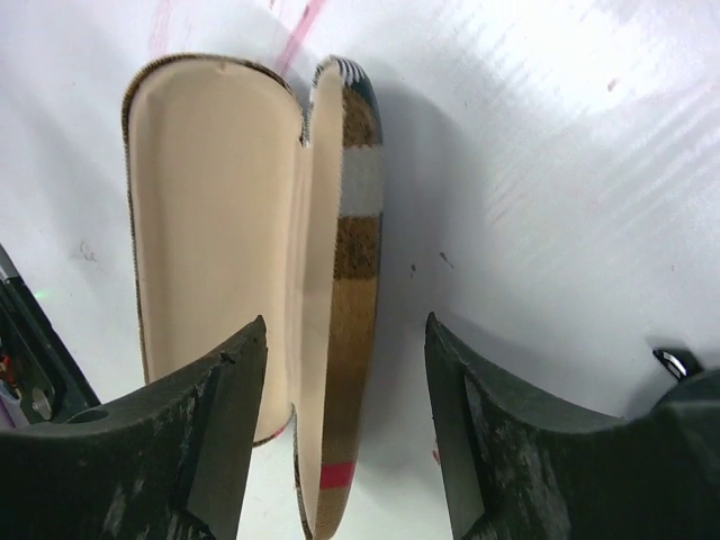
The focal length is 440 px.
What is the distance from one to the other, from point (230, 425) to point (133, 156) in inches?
3.77

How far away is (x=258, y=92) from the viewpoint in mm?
149

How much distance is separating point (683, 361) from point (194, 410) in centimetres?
12.0

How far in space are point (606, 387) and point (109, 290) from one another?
276 millimetres

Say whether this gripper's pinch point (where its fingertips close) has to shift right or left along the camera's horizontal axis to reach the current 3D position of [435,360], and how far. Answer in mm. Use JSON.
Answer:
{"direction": "right", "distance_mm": 26}

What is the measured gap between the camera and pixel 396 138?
146 mm

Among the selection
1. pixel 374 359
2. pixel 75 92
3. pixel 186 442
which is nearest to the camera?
pixel 186 442

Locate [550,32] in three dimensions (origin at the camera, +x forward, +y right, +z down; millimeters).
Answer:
(114, 49, -63)

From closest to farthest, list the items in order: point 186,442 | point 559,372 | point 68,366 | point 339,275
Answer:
point 186,442
point 339,275
point 559,372
point 68,366

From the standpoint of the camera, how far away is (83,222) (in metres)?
0.275

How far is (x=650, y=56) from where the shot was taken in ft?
0.343

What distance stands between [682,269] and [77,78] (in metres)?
0.291

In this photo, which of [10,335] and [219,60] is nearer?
[219,60]

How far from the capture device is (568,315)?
0.424 feet

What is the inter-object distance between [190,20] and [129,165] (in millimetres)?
79

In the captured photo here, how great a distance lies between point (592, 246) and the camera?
122mm

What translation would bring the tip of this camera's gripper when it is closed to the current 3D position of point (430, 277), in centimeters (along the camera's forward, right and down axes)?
(0.2, 2.9, -1.8)

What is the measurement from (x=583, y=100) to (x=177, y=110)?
0.400 feet

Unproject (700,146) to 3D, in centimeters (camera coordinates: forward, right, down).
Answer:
(10.3, 8.0, -3.0)

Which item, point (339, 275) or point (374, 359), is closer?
point (339, 275)

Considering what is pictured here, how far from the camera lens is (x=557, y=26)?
4.46 inches

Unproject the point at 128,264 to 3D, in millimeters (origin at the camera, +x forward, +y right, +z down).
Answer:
(257, -137, -4)

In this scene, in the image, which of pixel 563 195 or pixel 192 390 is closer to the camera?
pixel 192 390

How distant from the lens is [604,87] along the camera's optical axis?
111 mm

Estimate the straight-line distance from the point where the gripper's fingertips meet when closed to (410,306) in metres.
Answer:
0.026

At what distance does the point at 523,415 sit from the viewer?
7.1 cm

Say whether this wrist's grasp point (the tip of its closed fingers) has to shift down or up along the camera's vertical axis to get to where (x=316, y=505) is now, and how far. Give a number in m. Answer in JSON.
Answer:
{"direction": "down", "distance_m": 0.053}
